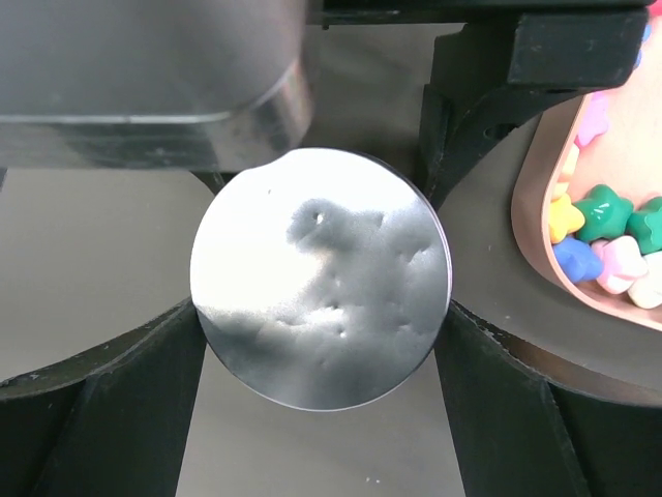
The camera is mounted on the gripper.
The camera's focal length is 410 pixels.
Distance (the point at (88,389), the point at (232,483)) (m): 0.18
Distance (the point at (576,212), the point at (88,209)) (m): 0.23
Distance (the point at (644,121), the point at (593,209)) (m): 0.04
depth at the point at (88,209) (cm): 20
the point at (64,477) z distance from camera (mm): 68
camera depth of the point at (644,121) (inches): 7
